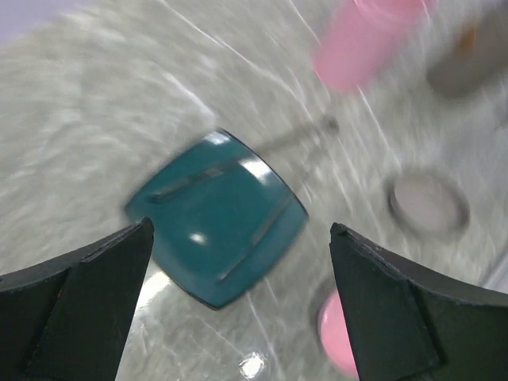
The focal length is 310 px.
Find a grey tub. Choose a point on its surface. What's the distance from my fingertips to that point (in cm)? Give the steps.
Where the fingertips would meet: at (240, 229), depth ~ 14.9 cm
Grey tub: at (468, 59), depth ~ 46.2 cm
Ahead = object depth - fingertip depth = 46.2 - 14.9 = 31.3 cm
Right of the fingertips ~ 33.1 cm
Down from the fingertips ~ -21.7 cm
Straight-line distance = sqrt(ahead**2 + right**2 + down**2) = sqrt(31.3**2 + 33.1**2 + (-21.7)**2) = 50.5 cm
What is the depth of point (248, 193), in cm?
40.8
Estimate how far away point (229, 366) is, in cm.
35.7
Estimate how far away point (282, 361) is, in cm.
36.8
